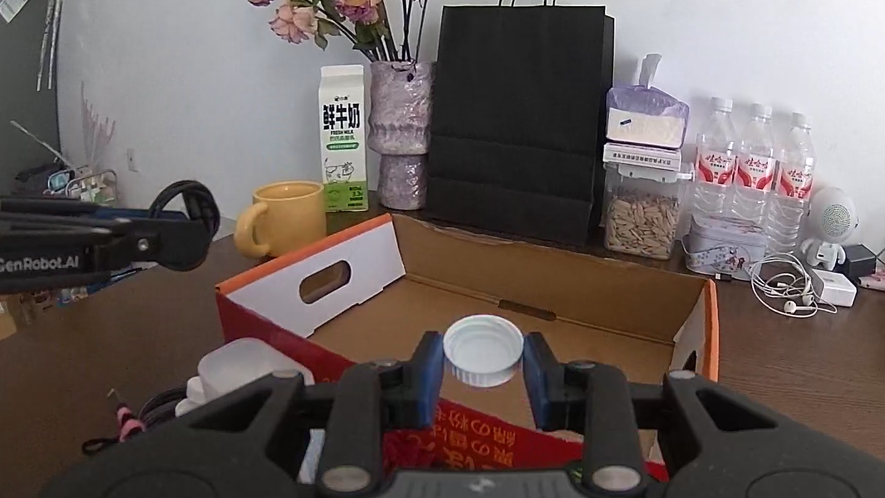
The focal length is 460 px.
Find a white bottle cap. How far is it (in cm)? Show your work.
Location: (482, 349)
Endpoints: (483, 314), (483, 388)
Span in pixels = 388 − 314 = 74 px
True span ≈ 2.2 cm
Distance = focal length × true span ÷ span in pixels = 460 × 2.2 ÷ 74 = 13.7 cm
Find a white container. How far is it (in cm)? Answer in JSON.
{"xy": [248, 367], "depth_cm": 20.3}
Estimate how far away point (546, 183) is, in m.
0.626
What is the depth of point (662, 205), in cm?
56.9
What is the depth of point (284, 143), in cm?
95.7
